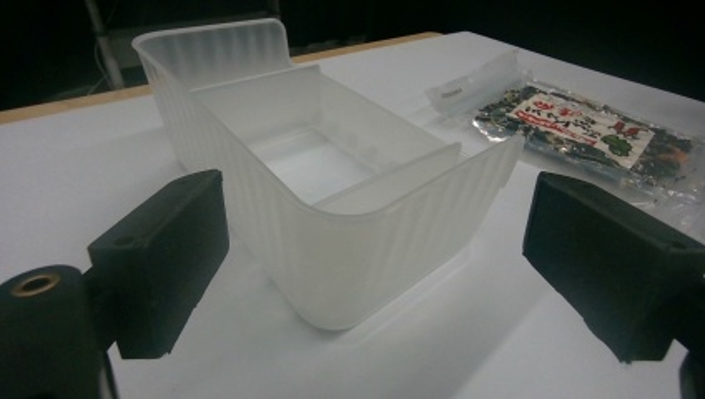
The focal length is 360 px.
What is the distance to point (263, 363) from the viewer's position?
173mm

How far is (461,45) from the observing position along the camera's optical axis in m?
0.616

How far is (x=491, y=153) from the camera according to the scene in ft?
0.534

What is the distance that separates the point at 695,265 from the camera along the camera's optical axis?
6.3 cm

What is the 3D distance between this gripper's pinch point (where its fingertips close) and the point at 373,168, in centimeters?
19.2

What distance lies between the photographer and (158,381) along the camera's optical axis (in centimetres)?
16.3

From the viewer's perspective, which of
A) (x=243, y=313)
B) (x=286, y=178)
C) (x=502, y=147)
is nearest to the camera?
(x=502, y=147)

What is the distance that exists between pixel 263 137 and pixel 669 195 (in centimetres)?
35.2

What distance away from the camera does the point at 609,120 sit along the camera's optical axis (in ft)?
1.246

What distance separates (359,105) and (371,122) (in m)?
0.018

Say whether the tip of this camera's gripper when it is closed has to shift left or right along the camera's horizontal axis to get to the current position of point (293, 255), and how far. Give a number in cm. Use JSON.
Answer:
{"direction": "left", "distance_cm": 3.0}

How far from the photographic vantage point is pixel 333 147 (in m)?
0.325

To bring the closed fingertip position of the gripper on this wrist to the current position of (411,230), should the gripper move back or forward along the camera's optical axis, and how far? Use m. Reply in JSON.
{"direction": "forward", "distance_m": 0.047}

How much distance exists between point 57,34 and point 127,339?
2.236 meters

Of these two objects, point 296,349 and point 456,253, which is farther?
point 456,253

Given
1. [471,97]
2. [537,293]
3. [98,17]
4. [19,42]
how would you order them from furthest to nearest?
[19,42] > [98,17] > [471,97] > [537,293]

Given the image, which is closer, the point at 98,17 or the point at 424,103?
the point at 424,103

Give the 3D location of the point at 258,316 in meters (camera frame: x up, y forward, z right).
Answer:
(-0.062, 0.192, -0.050)

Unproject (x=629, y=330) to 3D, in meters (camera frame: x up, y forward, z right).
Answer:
(-0.026, 0.071, 0.055)

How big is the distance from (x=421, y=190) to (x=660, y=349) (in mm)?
81

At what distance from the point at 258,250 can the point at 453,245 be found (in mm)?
111

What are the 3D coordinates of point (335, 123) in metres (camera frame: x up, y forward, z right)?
(0.067, 0.321, -0.016)

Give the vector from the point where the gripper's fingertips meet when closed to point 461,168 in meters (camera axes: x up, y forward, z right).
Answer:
(0.008, 0.042, 0.040)

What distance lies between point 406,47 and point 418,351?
517 millimetres

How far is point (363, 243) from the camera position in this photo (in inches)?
5.31

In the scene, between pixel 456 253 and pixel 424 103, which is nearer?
pixel 456 253

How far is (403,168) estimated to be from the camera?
20.8cm
